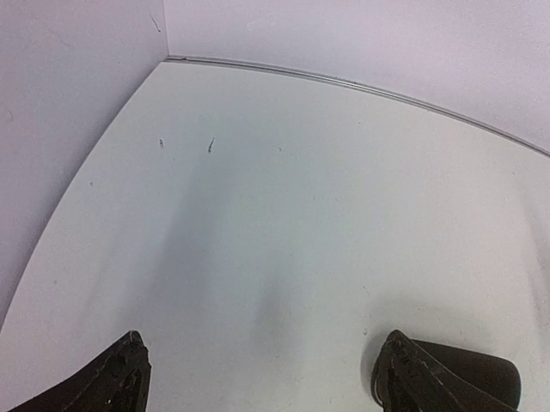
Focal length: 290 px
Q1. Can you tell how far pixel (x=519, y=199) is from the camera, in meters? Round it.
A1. around 0.34 m

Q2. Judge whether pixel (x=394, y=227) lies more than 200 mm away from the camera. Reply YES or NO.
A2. YES

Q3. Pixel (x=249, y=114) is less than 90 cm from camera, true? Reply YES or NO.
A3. YES

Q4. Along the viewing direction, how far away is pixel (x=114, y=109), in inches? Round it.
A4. around 15 in

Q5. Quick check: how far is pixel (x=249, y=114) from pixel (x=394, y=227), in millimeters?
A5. around 233 mm

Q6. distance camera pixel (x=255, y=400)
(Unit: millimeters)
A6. around 193 mm

